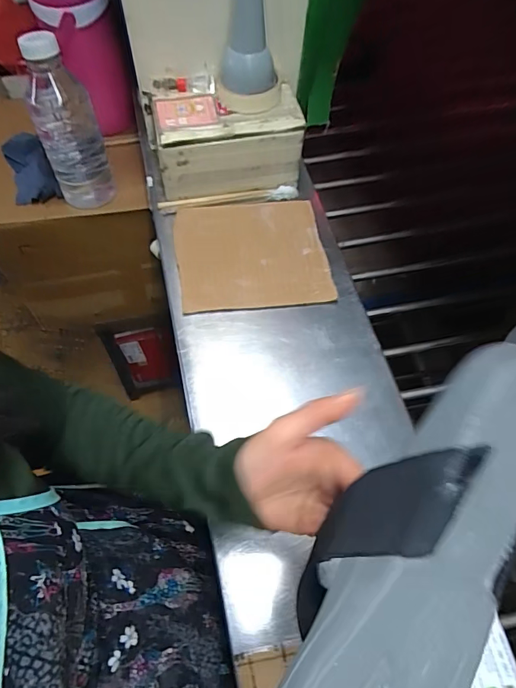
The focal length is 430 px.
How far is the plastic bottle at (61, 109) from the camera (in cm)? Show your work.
Edges: (35, 30), (94, 209)
Actual size: about 27.9 cm
Apparent size = sqrt((94 - 35)^2 + (209 - 30)^2) = 188 px
Depth = focal length * actual size / apparent size = 430 * 27.9 / 188 = 63.8 cm
